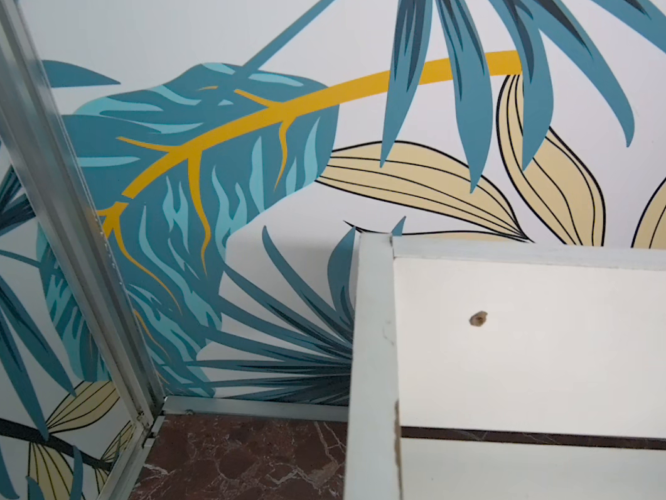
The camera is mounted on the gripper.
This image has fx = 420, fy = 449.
What's the camera depth reading for the point at column 74, row 17?
A: 13.4 inches B: 22.1 inches C: 60.0 inches D: 36.4 inches
Answer:
A
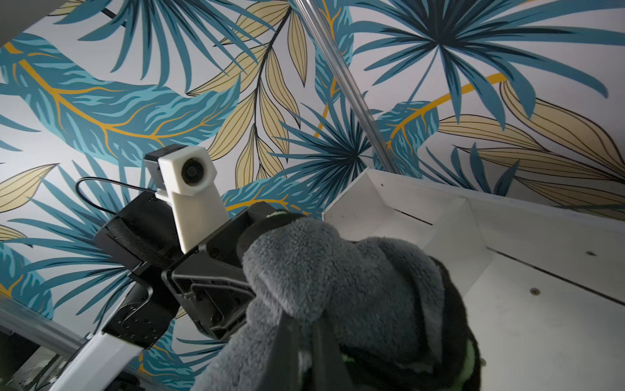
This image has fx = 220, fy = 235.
What's the camera depth reading for the point at column 464, row 251?
A: 6.2 inches B: 17.7 inches C: 10.4 inches
Answer:
C
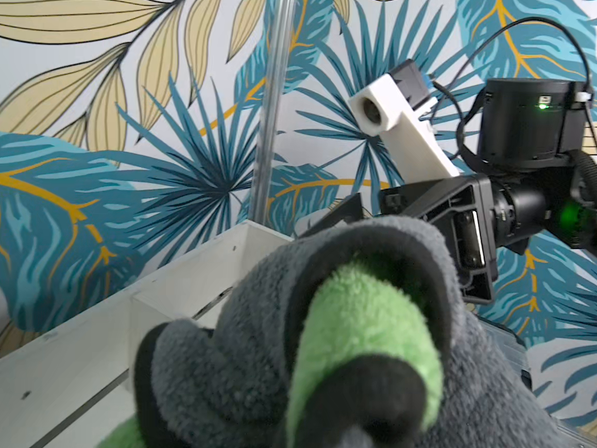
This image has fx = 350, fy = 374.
What's the camera depth reading for the point at column 25, row 43?
A: 31.7 inches B: 16.3 inches C: 4.3 inches D: 8.4 inches
Answer:
B
